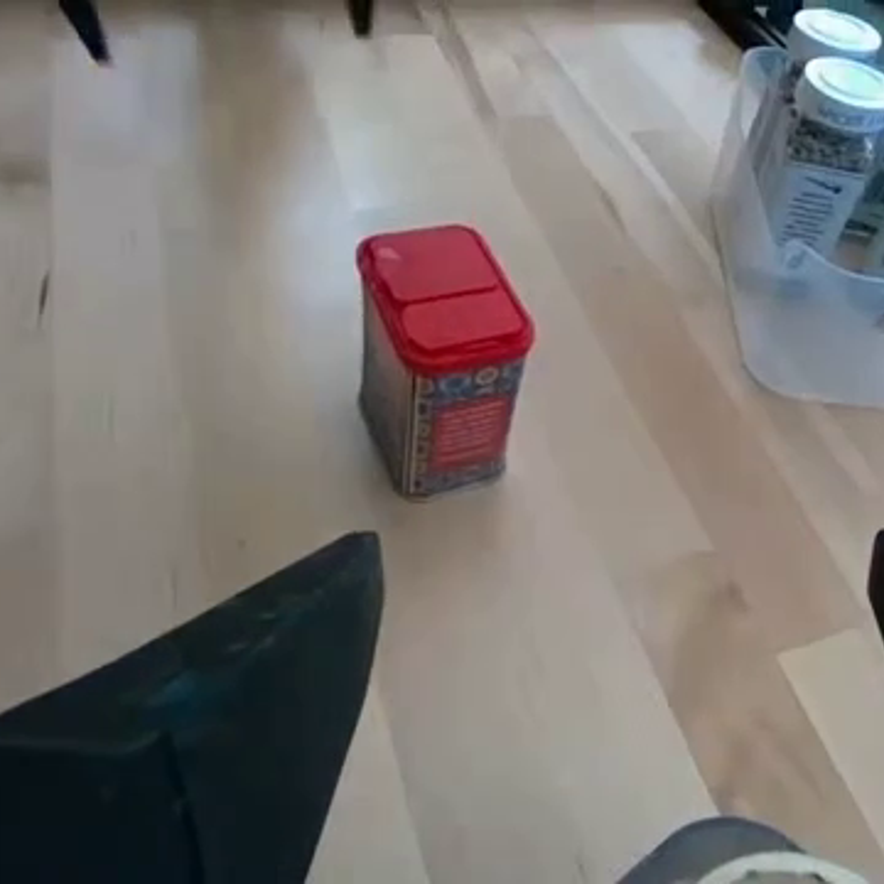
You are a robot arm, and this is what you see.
| the red spice tin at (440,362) approach depth from the gripper tips | 6.1 inches. |
| tool-frame up/down offset to the white-lidded jars | 2.6 inches up. |
| the white-lidded jars z-depth | 14.1 inches. |
| left/right shift for the white-lidded jars | 5.5 inches right. |
| the red spice tin sideways distance from gripper | 1.8 inches left. |
